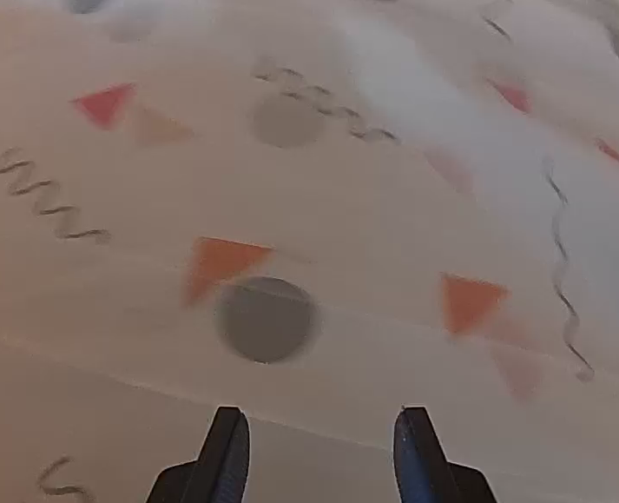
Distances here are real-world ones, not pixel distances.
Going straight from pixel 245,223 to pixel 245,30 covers 10.5 cm.
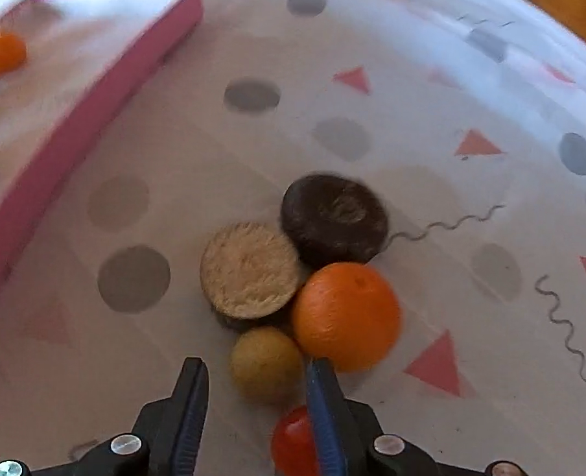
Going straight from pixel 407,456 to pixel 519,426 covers 10.7 cm.
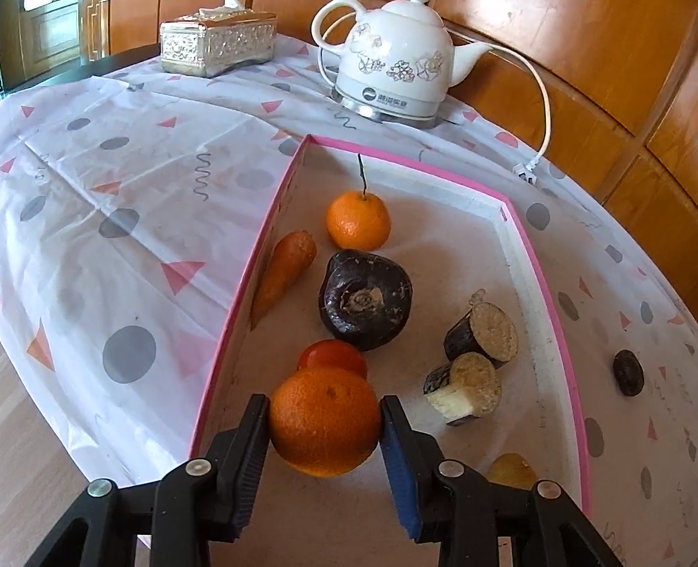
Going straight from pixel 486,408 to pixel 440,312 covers 7.3 cm.
